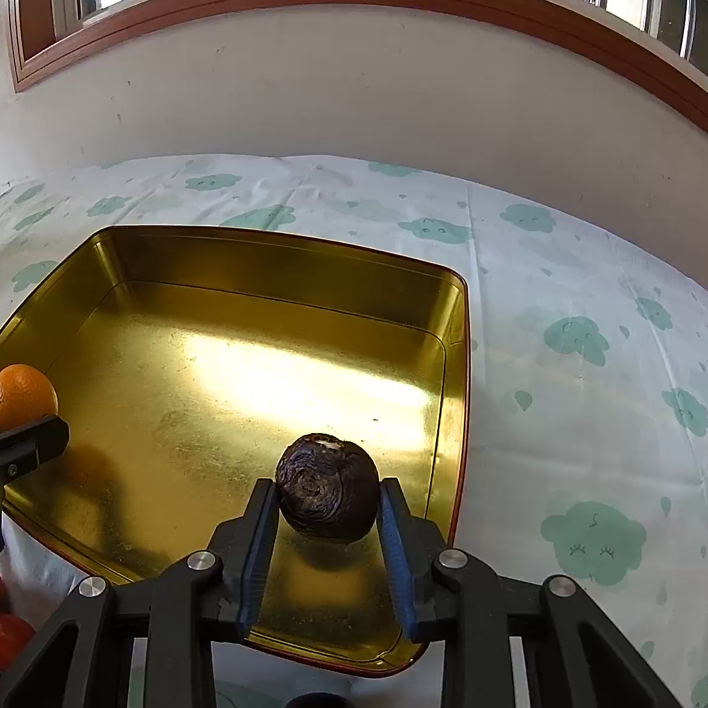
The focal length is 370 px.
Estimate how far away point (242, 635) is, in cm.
6.1
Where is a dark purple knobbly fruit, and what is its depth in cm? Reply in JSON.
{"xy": [325, 477], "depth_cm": 10.9}
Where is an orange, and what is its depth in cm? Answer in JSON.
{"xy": [21, 392], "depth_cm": 12.1}
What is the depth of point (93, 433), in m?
0.169
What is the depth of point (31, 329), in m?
0.169
